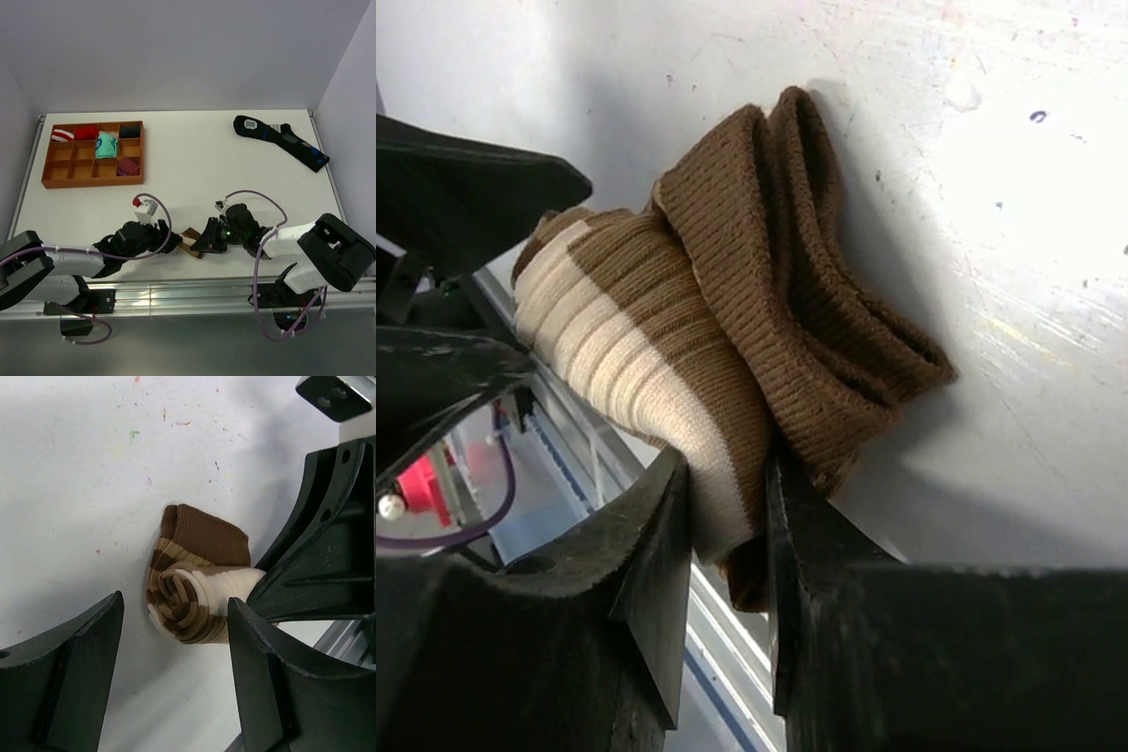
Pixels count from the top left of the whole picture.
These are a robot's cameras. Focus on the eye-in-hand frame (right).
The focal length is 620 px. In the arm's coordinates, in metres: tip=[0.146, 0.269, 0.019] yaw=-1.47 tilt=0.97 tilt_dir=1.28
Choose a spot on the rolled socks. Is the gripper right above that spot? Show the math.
Rolled socks: at (759, 251)
Where the gripper would land: (785, 425)
Error right in the picture ≈ 0.012 m (measured parallel to the ground, though from here the point appears left of the landing spot)
Error up in the picture ≈ 0.054 m
Picture right, in the arm's axes = (cos(yaw), sin(yaw)) = (cos(-1.47), sin(-1.47)) = (0.101, -0.995)
Picture up, in the arm's axes = (-sin(yaw), cos(yaw)) = (0.995, 0.101)
Move = error right × picture right + error up × picture up = 0.012 × (0.101, -0.995) + 0.054 × (0.995, 0.101) = (0.055, -0.006) m
Target = tip + move = (0.146, 0.269) + (0.055, -0.006) = (0.201, 0.263) m
Distance to move = √(0.055² + (-0.006)²) = 0.055 m
Lined up (within 0.02 m)? 0.055 ≥ 0.02, so no
